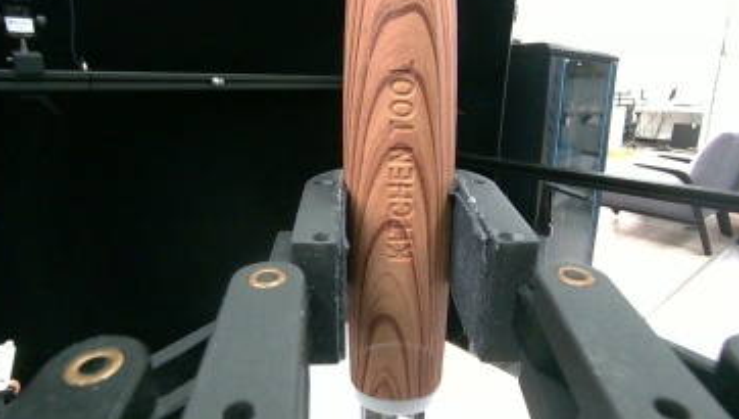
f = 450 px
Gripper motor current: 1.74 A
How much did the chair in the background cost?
The photo can't tell me that.
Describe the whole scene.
A dark two-fingered gripper holds a brown wood-patterned handle upright in the middle of the view. Behind it is a large black area on the left, and on the right a dark cabinet and a purplish-grey chair stand in a bright room.
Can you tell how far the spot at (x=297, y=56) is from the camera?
Approximately 119.4cm.
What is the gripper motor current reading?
The gripper motor current is 1.74 A.
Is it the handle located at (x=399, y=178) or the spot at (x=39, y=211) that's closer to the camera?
The handle located at (x=399, y=178).
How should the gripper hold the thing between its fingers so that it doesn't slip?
Keep a firm, even squeeze on both sides of it while moving it.
